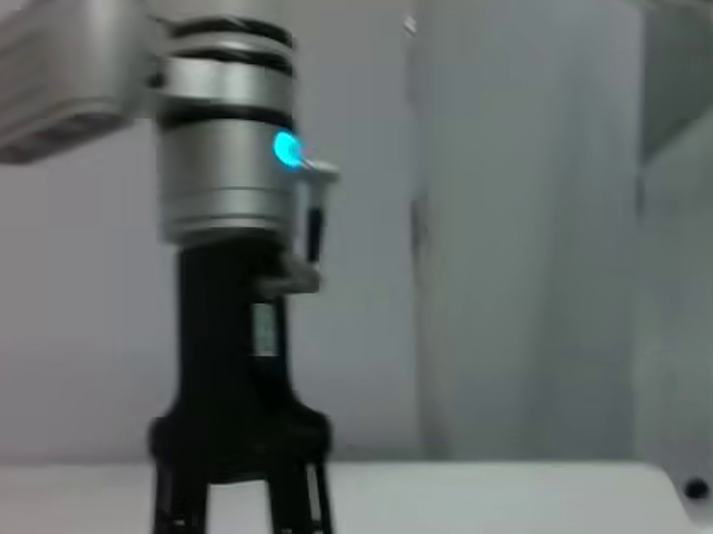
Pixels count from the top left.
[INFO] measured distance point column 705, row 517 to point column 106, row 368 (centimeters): 125.7
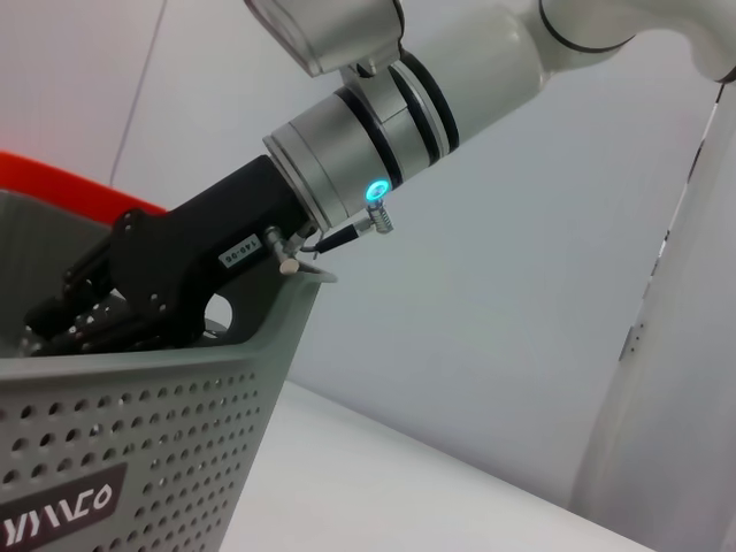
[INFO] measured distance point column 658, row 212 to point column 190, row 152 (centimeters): 51.8
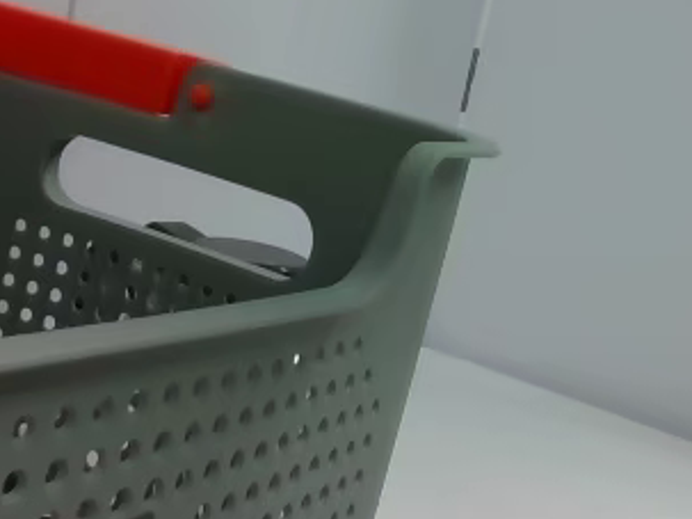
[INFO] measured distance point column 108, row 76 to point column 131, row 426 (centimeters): 23.6
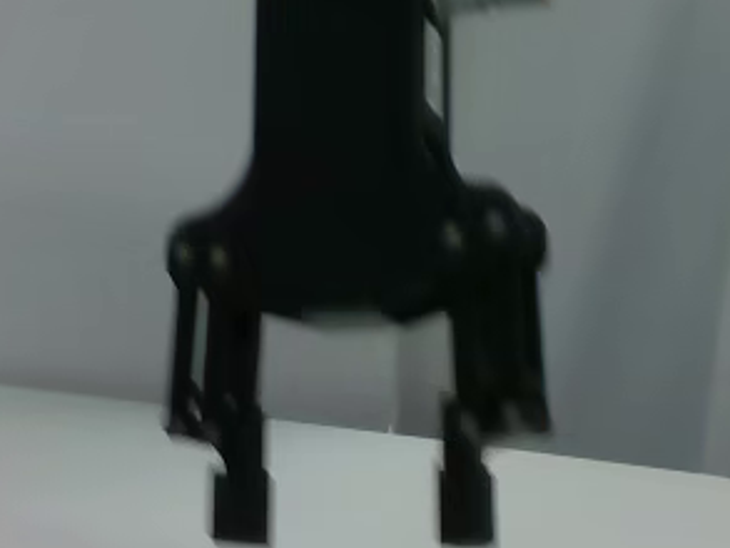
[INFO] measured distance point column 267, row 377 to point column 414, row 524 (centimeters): 18.9
